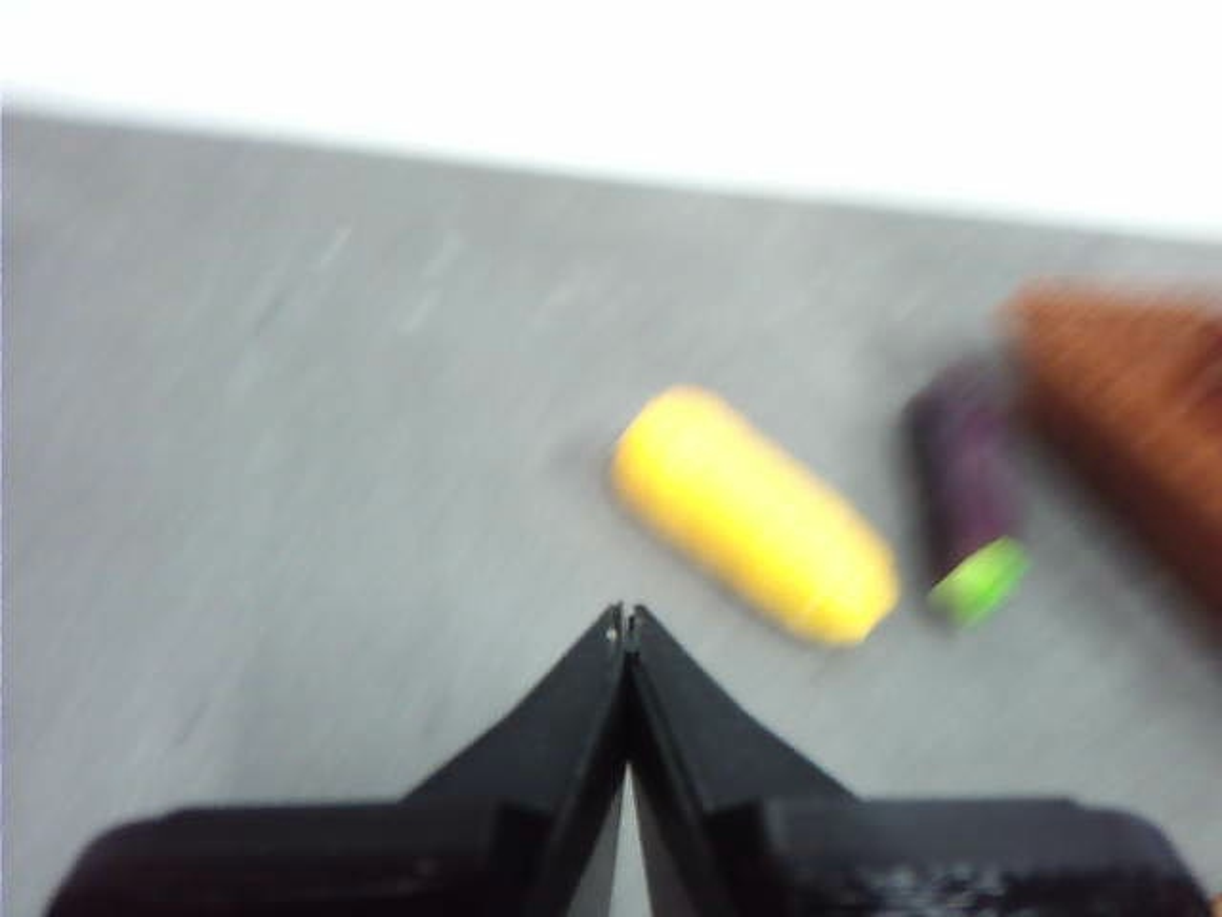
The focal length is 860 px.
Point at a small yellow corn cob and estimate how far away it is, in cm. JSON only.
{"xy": [755, 512], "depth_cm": 34.2}
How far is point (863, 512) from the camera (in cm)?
41.4
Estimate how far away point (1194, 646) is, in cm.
38.2
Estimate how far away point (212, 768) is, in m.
0.251
